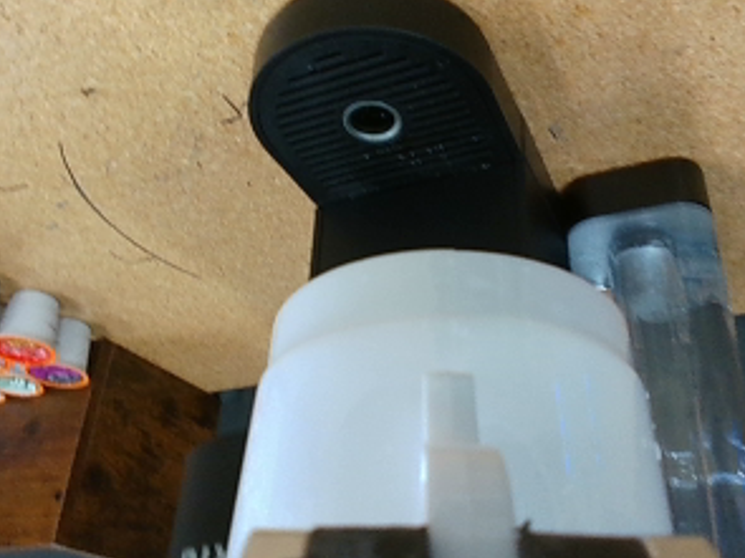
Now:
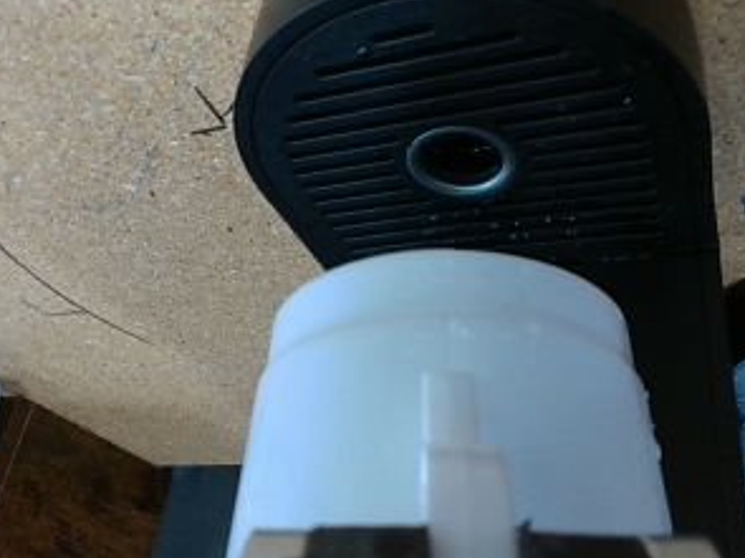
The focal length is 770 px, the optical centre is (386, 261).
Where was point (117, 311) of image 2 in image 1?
[177, 254]
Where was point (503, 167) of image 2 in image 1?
[396, 122]
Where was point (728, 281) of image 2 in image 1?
[561, 184]
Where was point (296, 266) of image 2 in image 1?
[294, 205]
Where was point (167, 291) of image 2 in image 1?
[211, 234]
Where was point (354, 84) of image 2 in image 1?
[308, 84]
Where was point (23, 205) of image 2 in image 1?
[117, 181]
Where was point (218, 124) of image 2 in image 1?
[237, 115]
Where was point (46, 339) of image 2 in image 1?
[127, 284]
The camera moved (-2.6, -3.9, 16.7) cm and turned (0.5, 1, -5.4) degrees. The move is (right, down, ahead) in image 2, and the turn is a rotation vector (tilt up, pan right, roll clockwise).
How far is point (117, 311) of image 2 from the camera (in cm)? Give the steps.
Match in image 1: (177, 254)
Lens distortion: small
With the camera's turn undone = (177, 254) rotated by (-0.5, -1, 5.4) degrees = (164, 240)
Disparity in y = 240 - 311 = -71 px
Pixels from centre = 240 - 261 = -21 px
Depth = (focal length * move down - pixels from centre * move ahead) / disparity = (770 * (-3.9) - (-21) * 16.7) / (-71) = (-3003 - (-350.7)) / (-71) = -2652.3 / (-71) = 37.4 cm
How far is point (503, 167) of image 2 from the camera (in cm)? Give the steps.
Match in image 1: (396, 122)
Lens distortion: small
With the camera's turn undone = (396, 122) rotated by (-0.5, -1, 5.4) degrees = (395, 130)
Disparity in x = 395 - 503 = -108 px
Pixels from centre = 395 - 386 = 9 px
Depth = (focal length * move right - pixels from centre * move ahead) / disparity = (770 * (-2.6) - 9 * 16.7) / (-108) = (-2002 - 150.3) / (-108) = -2152.3 / (-108) = 19.9 cm
